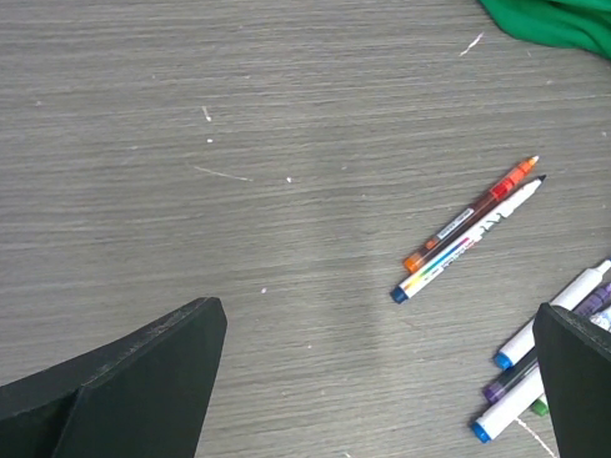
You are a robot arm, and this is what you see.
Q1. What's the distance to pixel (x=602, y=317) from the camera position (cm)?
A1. Maybe 32.9 centimetres.

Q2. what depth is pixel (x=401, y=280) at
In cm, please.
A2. I'd say 34.6 centimetres.

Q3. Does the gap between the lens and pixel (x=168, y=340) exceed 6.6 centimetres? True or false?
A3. true

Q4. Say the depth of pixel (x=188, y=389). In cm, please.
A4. Around 12.7 centimetres.

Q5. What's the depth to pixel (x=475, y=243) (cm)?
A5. Roughly 34.8 centimetres.

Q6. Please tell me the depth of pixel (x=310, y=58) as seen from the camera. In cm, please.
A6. Approximately 36.6 centimetres.

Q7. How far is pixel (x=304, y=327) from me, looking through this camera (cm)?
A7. Depth: 34.2 centimetres.

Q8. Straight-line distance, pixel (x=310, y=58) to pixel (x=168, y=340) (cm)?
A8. About 28.6 centimetres, straight-line.

